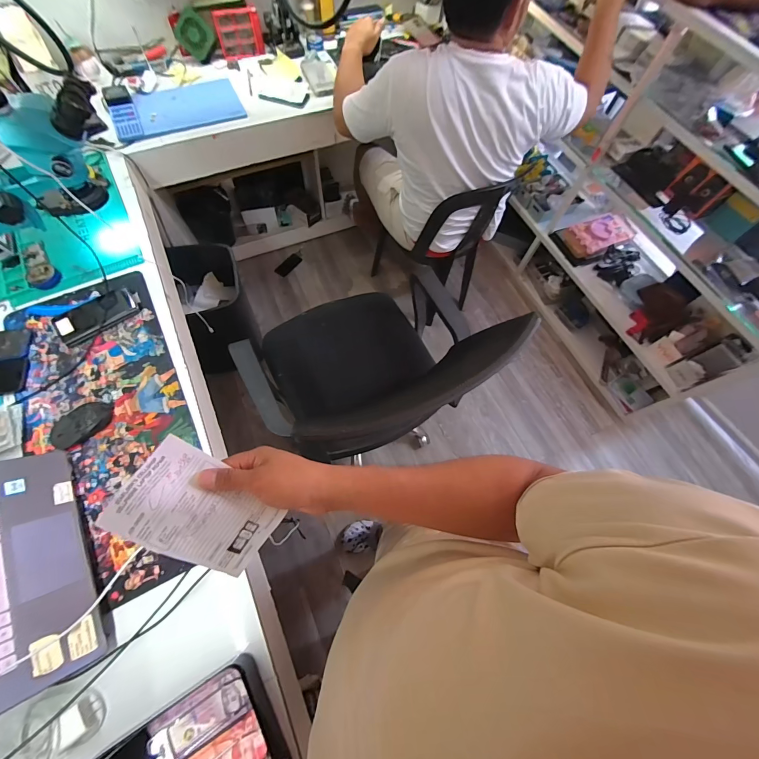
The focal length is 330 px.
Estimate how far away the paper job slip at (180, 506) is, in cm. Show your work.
Edge pixels: (131, 477), (246, 566)
Real size ≈ 15.5 cm
Apparent size = √((246 − 131)² + (566 − 477)²) = 145 px
Distance from the camera = focal length × real size ÷ apparent size = 330 × 15.5 ÷ 145 = 35.3 cm
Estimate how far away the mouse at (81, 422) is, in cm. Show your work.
Edge pixels: (50, 443), (113, 405)
Real size ≈ 14.4 cm
Apparent size = √((113 − 50)² + (443 − 405)²) = 74 px
Distance from the camera = focal length × real size ÷ apparent size = 330 × 14.4 ÷ 74 = 64.2 cm
